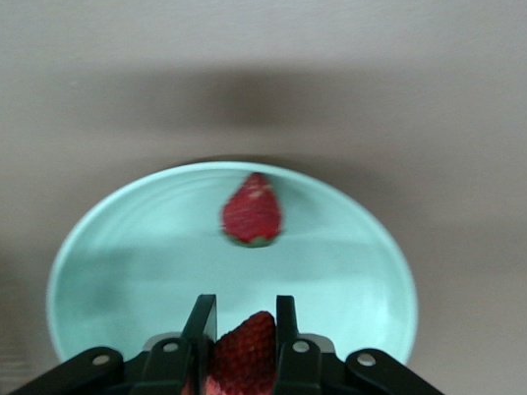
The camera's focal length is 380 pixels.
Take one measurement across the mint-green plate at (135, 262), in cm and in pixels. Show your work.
Real size ≈ 17.7 cm
Edges: (55, 260), (406, 262)
Apparent size = sqrt((406 - 55)^2 + (262 - 260)^2) = 351 px
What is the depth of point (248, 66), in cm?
18.4
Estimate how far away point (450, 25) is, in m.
0.18
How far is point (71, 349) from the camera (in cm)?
21.1
